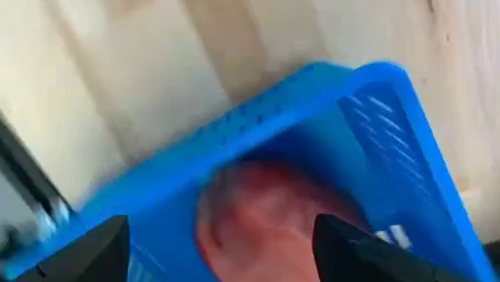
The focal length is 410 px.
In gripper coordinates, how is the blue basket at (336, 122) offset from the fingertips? 5.1 cm to the right / 1.3 cm up / 7.6 cm forward
